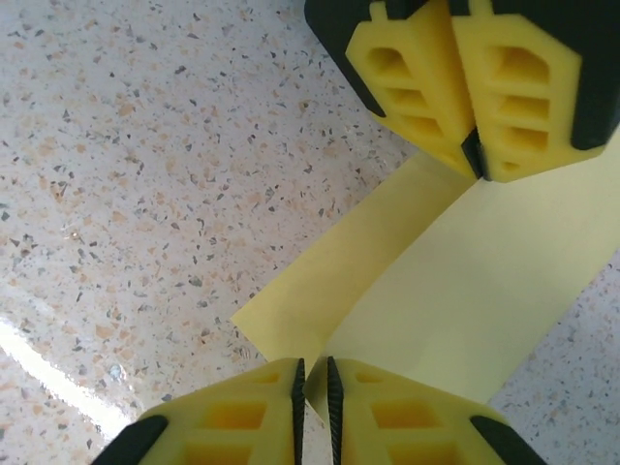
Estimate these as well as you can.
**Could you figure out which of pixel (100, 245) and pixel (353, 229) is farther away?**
Pixel (353, 229).

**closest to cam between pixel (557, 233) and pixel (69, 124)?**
Pixel (69, 124).

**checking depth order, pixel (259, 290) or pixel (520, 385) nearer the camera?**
Pixel (259, 290).

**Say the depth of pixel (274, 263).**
14 cm.

